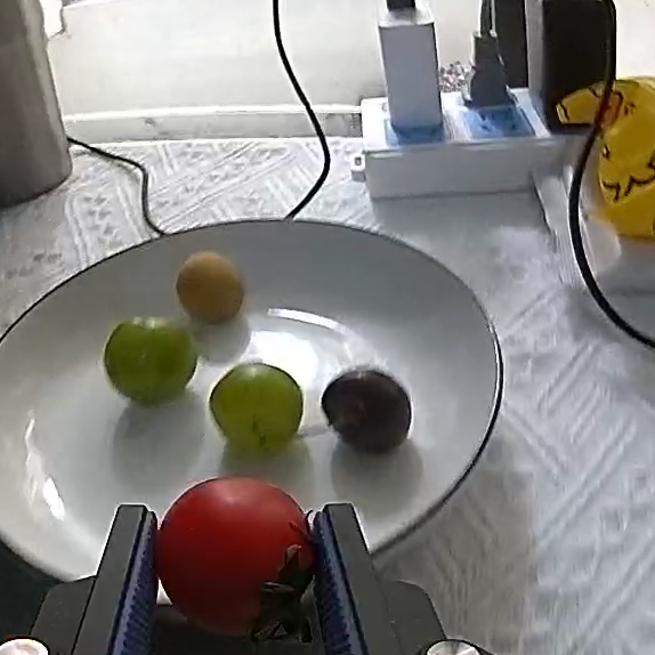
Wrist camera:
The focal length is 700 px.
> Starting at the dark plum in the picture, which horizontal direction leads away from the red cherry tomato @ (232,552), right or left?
right
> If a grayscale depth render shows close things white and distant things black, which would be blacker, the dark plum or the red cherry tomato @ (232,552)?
the dark plum
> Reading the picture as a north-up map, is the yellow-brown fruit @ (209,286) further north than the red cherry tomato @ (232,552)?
yes
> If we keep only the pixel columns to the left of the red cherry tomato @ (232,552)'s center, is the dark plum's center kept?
no
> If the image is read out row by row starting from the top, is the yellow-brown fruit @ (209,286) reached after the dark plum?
no
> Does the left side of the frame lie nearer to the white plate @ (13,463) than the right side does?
yes
